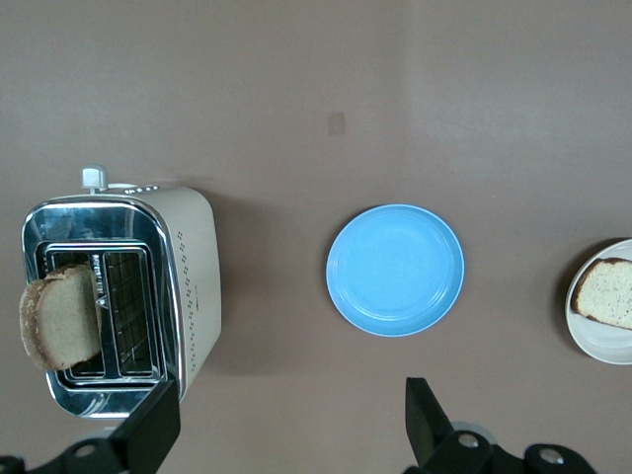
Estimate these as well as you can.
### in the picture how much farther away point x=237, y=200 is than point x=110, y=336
The additional distance from the camera to point x=237, y=200, beyond point x=110, y=336, is 0.147m.

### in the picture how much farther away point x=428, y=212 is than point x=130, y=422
The additional distance from the camera to point x=428, y=212, beyond point x=130, y=422, is 0.418m.

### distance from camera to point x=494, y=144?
Seen from the camera, point x=494, y=144 lies at a depth of 0.537m.

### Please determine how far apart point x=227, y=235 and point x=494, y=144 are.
The distance of point x=227, y=235 from point x=494, y=144 is about 0.404m.

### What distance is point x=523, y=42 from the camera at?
The distance between the camera and point x=523, y=42 comes out to 0.509m.

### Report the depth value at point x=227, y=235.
Point x=227, y=235 appears at a camera distance of 0.564m.

